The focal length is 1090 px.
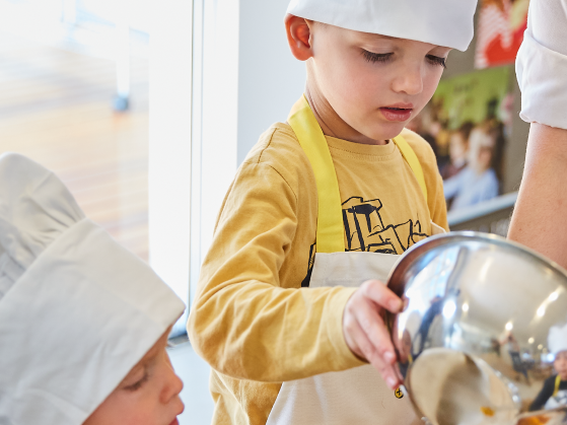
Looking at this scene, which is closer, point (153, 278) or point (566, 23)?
point (153, 278)

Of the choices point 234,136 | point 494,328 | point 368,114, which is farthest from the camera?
point 234,136

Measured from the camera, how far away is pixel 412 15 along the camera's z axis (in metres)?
1.20

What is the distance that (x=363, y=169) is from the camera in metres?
1.32

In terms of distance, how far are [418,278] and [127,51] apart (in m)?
2.03

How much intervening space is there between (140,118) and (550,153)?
1.66 meters

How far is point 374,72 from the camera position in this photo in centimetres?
123

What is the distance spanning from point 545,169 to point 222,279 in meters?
0.48

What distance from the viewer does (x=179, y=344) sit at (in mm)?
2928

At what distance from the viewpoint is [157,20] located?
8.93 feet

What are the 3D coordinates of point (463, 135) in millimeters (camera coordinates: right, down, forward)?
(530, -227, 3201)

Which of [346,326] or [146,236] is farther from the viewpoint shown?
[146,236]

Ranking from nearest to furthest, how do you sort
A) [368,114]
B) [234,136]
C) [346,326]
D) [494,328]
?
[494,328]
[346,326]
[368,114]
[234,136]

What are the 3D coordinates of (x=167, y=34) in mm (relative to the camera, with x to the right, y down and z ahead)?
(-280, -433, 2696)

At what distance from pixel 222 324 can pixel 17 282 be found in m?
0.23

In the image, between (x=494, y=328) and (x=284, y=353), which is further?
(x=284, y=353)

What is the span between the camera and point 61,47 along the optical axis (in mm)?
2738

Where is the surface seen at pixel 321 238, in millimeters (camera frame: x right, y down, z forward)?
(43, 30, 1254)

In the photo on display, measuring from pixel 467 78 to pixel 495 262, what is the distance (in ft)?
7.79

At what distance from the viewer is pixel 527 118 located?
1.36m

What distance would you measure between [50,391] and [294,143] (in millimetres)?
444

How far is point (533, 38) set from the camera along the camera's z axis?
135cm

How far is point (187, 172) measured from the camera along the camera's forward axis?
2.75 metres
